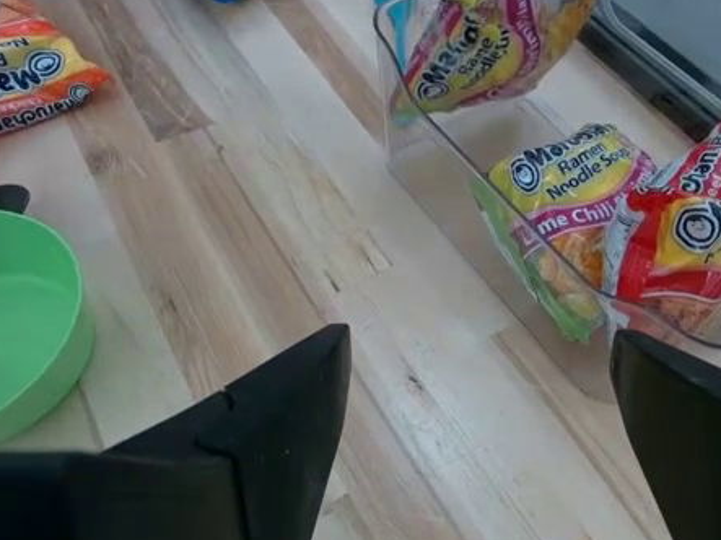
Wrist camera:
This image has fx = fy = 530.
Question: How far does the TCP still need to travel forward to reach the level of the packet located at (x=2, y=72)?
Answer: 260 mm.

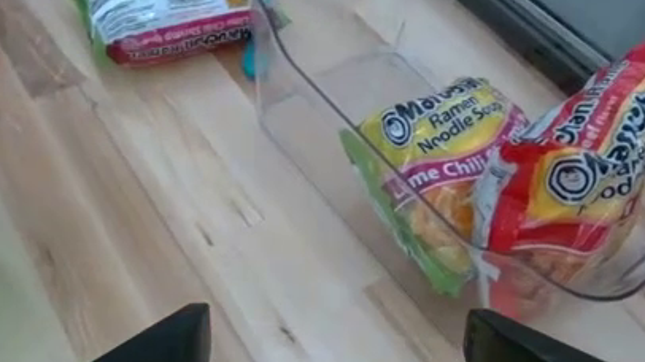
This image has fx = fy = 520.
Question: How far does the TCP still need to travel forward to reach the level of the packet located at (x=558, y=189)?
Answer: 125 mm.

